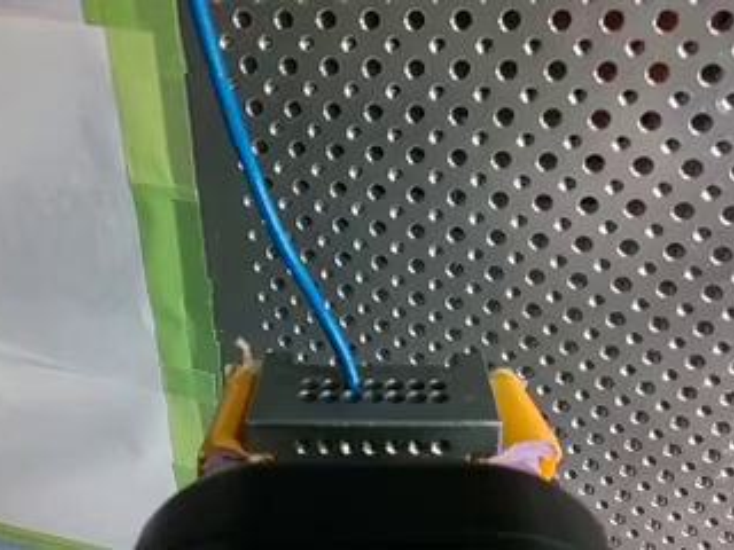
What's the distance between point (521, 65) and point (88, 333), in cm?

Roughly 32.7 centimetres

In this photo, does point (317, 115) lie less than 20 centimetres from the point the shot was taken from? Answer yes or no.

No

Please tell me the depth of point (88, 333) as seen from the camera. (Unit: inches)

Roughly 18.2 inches

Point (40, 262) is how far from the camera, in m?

Roughly 0.443 metres

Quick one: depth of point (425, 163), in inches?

Roughly 13.0 inches

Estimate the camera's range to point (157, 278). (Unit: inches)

Roughly 16.2 inches

